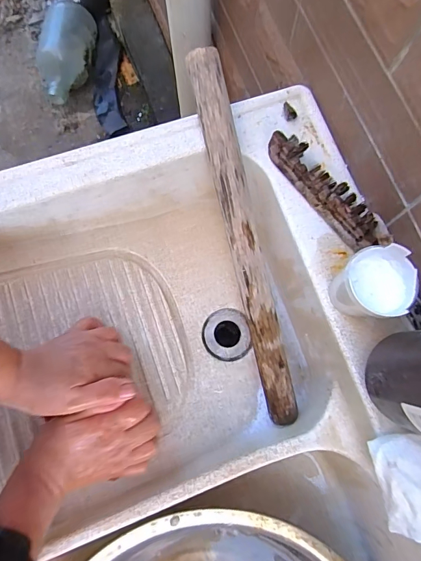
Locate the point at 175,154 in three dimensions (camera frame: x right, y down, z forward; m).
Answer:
(-0.038, -0.133, 0.410)

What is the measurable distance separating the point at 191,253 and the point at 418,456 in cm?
32.3

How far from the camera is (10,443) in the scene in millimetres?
407

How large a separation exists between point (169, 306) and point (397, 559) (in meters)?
0.362

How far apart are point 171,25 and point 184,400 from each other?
2.072ft

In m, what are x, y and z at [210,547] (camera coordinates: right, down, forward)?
(-0.001, 0.340, 0.514)

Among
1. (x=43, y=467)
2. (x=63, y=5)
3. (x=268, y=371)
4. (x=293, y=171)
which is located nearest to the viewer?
(x=43, y=467)

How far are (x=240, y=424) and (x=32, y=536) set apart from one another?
23.9cm

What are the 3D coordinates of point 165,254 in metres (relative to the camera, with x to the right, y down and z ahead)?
(-0.058, -0.034, 0.511)

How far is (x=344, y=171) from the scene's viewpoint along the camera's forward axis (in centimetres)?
41.3

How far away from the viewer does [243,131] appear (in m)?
0.422

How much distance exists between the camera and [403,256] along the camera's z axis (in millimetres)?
329

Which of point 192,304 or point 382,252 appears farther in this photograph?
point 192,304

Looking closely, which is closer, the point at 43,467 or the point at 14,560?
the point at 14,560

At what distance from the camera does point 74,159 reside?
40.1 cm

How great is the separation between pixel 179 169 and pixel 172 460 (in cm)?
32.6

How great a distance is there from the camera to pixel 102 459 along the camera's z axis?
0.379m

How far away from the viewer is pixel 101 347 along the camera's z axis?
15.90 inches

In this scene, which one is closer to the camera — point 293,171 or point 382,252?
point 382,252

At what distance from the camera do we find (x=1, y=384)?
0.332 metres

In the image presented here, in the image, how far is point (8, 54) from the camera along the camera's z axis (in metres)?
1.362

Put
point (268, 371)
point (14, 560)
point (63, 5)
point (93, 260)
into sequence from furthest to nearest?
point (63, 5), point (93, 260), point (268, 371), point (14, 560)

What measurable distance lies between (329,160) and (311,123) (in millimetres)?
47
